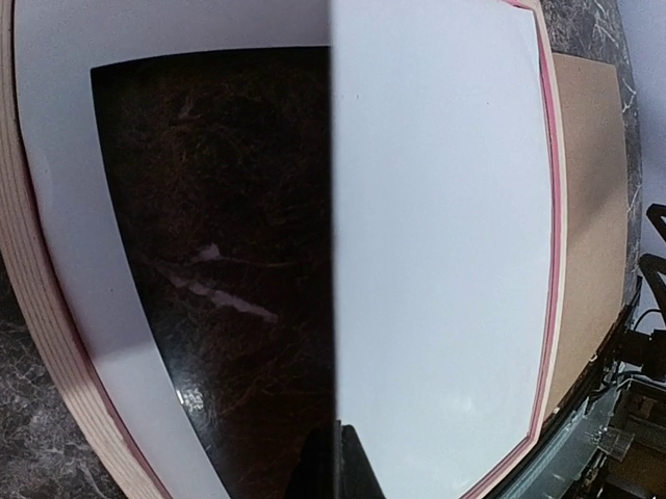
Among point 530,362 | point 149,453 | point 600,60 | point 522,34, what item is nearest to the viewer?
point 149,453

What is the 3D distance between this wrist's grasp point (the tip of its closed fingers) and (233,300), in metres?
0.069

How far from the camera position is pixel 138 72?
0.344 feet

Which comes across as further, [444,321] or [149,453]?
[444,321]

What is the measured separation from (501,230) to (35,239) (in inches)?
9.41

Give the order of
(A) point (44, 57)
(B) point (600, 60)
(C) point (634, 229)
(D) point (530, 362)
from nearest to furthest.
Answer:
(A) point (44, 57) → (D) point (530, 362) → (B) point (600, 60) → (C) point (634, 229)

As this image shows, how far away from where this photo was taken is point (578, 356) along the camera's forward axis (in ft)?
1.217

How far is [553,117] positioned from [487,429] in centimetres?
25.7

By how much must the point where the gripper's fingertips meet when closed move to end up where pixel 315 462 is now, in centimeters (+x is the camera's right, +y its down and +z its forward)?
(-0.4, -0.7, -2.2)

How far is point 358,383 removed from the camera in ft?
0.582

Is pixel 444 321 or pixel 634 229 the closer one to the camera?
pixel 444 321

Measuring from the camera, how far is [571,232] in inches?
11.54

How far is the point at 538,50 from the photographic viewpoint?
0.204m

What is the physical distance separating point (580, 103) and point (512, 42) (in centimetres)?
16.4

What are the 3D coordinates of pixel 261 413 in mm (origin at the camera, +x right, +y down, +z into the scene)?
(-29, 75, 153)

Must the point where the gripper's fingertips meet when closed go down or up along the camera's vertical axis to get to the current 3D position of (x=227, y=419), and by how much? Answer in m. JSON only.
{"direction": "down", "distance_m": 0.022}

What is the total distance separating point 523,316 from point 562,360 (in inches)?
6.68

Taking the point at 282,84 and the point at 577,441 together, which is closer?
the point at 282,84

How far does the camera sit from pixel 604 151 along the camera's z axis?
0.330 metres

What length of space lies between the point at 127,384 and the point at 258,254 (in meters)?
0.074

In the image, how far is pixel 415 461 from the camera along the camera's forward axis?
21.6 cm

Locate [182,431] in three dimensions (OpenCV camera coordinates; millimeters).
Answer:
(-61, 78, 132)

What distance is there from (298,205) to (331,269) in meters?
0.033

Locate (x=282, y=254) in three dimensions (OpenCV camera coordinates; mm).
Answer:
(-17, 1, 146)

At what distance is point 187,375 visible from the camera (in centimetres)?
13.3

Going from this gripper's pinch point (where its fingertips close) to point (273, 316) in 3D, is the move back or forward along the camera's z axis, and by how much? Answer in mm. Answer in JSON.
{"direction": "forward", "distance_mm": 56}

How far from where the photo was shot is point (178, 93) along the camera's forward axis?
0.374ft
